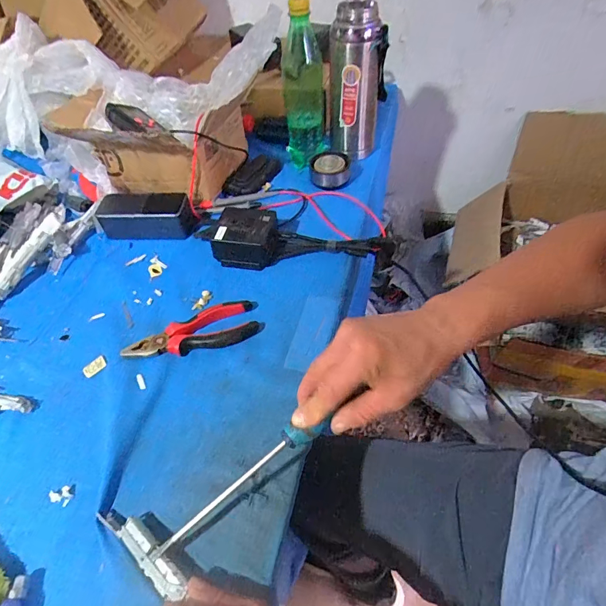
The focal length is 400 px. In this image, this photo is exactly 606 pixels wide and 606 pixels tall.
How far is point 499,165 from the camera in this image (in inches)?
44.02

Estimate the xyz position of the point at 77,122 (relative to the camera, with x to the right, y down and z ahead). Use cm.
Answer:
(-40.5, -32.2, 71.4)

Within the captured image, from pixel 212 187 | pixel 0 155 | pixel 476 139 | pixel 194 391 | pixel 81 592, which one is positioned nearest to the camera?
pixel 81 592

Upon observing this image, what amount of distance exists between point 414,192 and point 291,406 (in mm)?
852

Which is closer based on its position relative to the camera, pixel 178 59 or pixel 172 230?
pixel 172 230

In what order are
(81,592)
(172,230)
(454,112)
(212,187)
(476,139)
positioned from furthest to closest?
(476,139) → (454,112) → (212,187) → (172,230) → (81,592)

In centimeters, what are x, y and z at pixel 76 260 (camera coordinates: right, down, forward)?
(-32.9, -6.1, 57.6)

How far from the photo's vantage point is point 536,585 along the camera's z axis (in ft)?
1.124

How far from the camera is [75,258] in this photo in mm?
576

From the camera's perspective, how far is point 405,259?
3.605 feet

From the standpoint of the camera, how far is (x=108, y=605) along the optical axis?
318 millimetres

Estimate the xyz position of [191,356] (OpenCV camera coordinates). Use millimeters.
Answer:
(-128, 62, 458)

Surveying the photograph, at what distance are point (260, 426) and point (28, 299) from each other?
0.374 meters

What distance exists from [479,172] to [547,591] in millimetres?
1032

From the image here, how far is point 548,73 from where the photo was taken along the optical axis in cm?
94.3

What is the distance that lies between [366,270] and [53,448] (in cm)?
41.8

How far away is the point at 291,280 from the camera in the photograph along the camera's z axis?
0.526 meters

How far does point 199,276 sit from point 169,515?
29.5cm

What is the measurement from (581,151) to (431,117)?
35.0cm

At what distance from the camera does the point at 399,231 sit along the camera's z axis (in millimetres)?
1075

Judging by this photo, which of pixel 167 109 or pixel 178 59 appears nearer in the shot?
pixel 167 109

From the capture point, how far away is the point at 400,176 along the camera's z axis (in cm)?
100.9

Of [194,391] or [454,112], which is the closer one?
[194,391]
